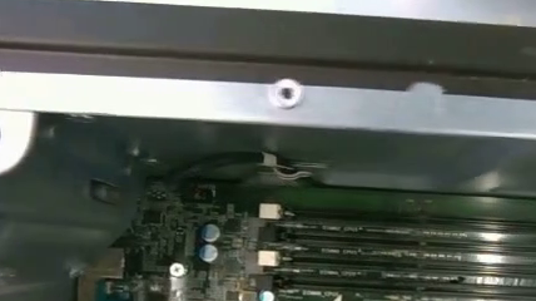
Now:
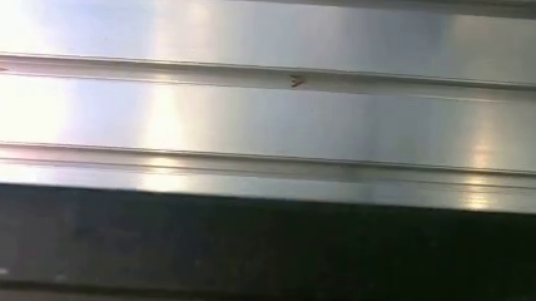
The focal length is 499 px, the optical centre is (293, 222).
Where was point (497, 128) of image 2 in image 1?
out of view
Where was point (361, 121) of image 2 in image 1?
hidden
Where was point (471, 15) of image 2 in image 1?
out of view
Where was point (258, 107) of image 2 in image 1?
hidden
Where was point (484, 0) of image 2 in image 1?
out of view
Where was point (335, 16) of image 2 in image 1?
out of view
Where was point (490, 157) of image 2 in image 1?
out of view
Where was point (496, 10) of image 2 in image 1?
out of view
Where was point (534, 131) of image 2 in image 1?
out of view
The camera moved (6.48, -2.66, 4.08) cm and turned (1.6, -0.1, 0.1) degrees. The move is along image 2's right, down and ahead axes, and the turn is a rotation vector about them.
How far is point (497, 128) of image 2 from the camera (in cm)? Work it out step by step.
In image 1: out of view, so can't triangulate
Depth ≈ 22.7 cm
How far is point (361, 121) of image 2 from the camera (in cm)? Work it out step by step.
In image 1: hidden, so can't triangulate
Depth ≈ 22.7 cm
